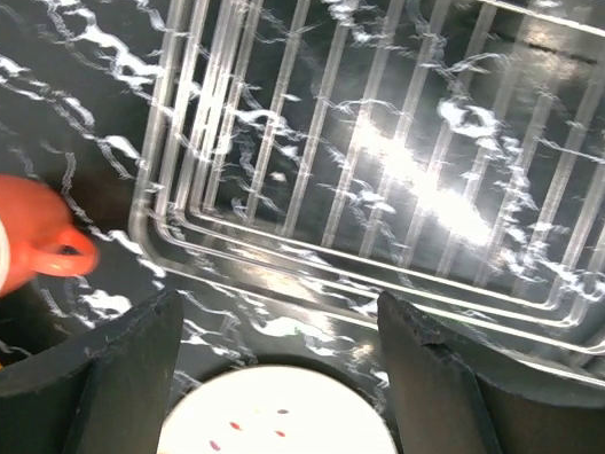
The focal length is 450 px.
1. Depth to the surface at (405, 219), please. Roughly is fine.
353 millimeters
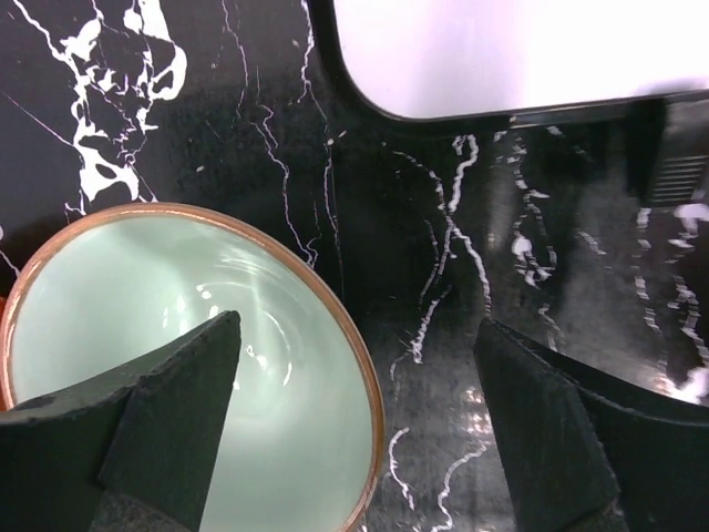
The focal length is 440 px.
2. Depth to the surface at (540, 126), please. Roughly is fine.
148 millimeters
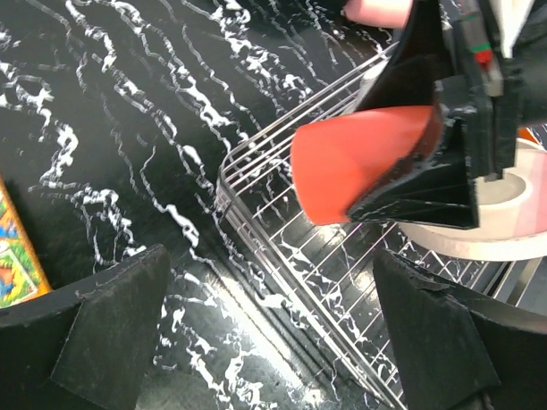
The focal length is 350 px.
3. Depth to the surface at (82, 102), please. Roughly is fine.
371 millimeters
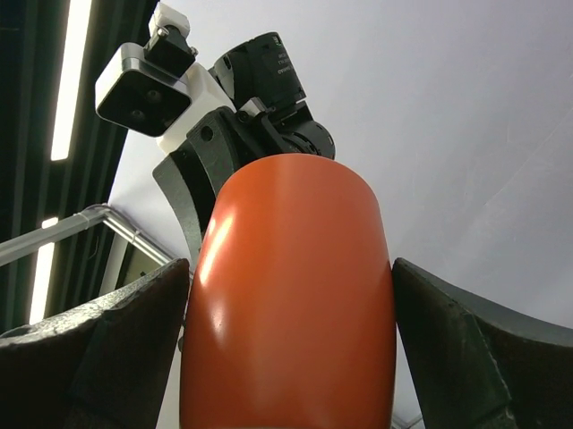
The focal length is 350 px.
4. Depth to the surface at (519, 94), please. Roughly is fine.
498 millimeters
